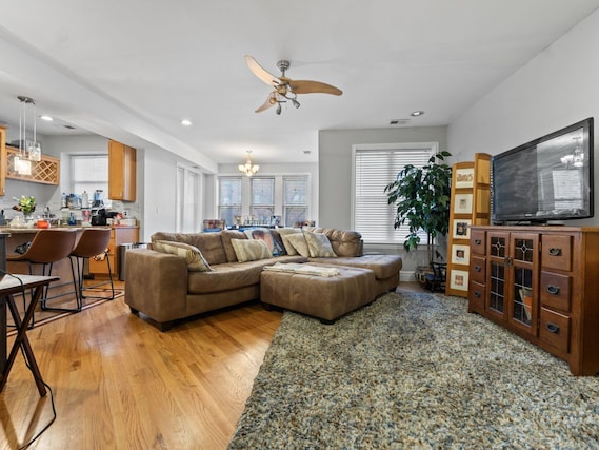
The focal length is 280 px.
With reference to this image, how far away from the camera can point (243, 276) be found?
2822 mm

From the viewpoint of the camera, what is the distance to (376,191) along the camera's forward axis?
471 cm

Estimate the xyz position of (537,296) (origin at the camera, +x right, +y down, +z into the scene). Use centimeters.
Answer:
(165, 50, 202)

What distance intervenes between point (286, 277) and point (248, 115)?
2.64 m

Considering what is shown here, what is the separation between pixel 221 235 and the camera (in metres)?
3.53

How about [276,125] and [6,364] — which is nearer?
[6,364]

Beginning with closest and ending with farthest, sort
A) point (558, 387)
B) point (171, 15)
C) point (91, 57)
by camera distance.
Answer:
1. point (558, 387)
2. point (171, 15)
3. point (91, 57)

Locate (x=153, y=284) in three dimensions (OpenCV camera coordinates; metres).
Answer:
(-1.25, 0.50, 2.34)

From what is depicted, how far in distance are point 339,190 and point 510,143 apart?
2289mm

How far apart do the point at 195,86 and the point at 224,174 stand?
4.48 meters

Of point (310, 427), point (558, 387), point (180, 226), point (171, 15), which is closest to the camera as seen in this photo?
point (310, 427)

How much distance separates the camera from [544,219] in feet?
7.32

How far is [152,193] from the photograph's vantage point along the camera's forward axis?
16.5 ft

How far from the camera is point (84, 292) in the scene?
3527 millimetres

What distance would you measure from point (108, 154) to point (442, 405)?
18.3 feet

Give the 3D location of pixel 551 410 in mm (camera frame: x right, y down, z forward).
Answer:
(1214, 898, 1410)

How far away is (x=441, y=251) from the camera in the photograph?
448cm

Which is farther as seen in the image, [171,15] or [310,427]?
[171,15]

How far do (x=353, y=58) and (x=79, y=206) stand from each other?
5359 mm

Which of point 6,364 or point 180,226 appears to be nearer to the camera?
point 6,364

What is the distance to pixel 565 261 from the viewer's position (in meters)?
1.82

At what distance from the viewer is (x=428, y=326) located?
8.18 ft

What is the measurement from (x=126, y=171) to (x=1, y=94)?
6.17 feet
